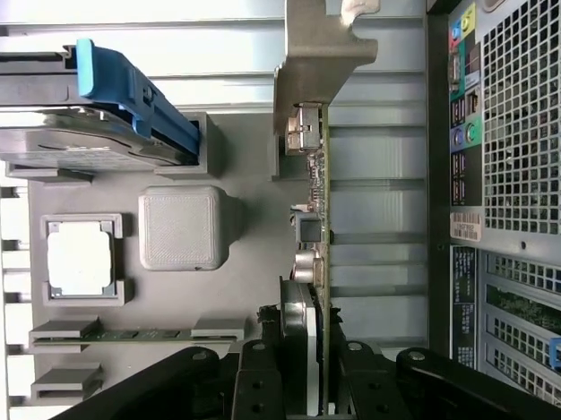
[request] depth of the grey block at pixel (177, 227)
(in inches) Tell me briefly.
[reply] 4.6 inches, roughly.
[request] Quick one: how much further out is the processor at pixel (81, 256) than the blue caddy at pixel (130, 85), in inches? Answer in a sentence.
[reply] The processor at pixel (81, 256) sits 5.1 inches further back.
[request] The gpu at pixel (319, 220) — depth, in inches? Tell me briefly.
[reply] Somewhere near 5.2 inches.
[request] Range to the hard drive at pixel (75, 145), in inches? Answer in a sentence.
[reply] It's roughly 5.8 inches from the lens.
[request] What's the camera depth reading for the memory stick at pixel (130, 335), in inches? Answer in a sentence.
[reply] It's 9.5 inches away.
[request] Compute the depth of the point at (263, 414) in camera coordinates. (in inches) Tell me briefly.
[reply] About 2.9 inches from the camera.
[request] Depth of the point at (197, 289) from the viewer, in inches? Tell me briefly.
[reply] 10.2 inches from the camera.
[request] Can you tell if the point at (263, 41) is more than 4.7 inches away from the camera? Reply YES or NO.
[reply] YES
